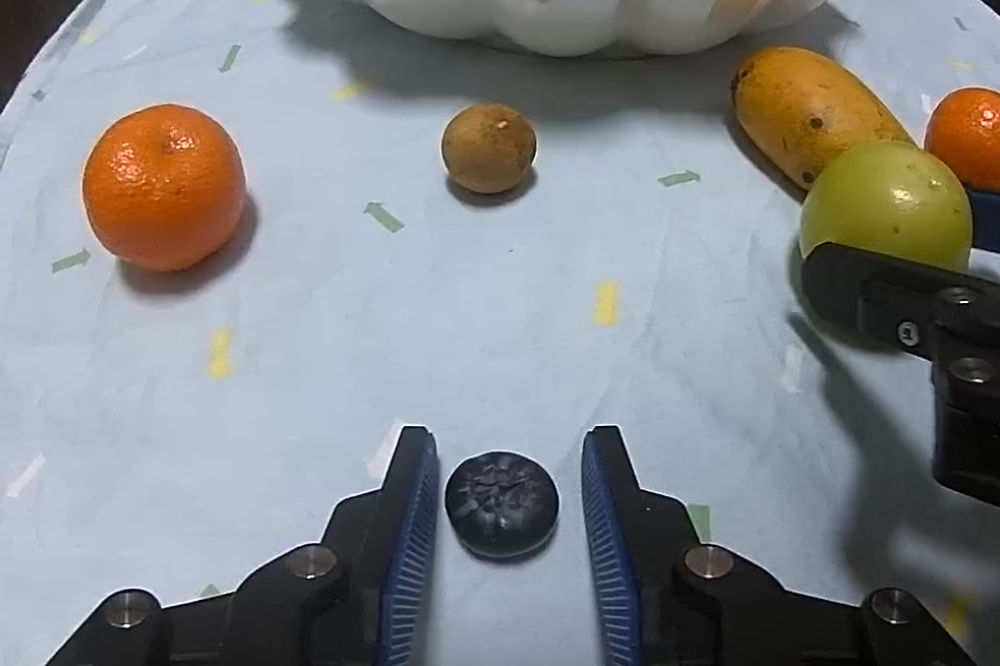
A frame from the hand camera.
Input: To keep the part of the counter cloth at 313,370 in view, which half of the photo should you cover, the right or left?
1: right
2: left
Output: 1: right
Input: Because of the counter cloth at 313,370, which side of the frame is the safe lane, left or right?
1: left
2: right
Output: 2: right
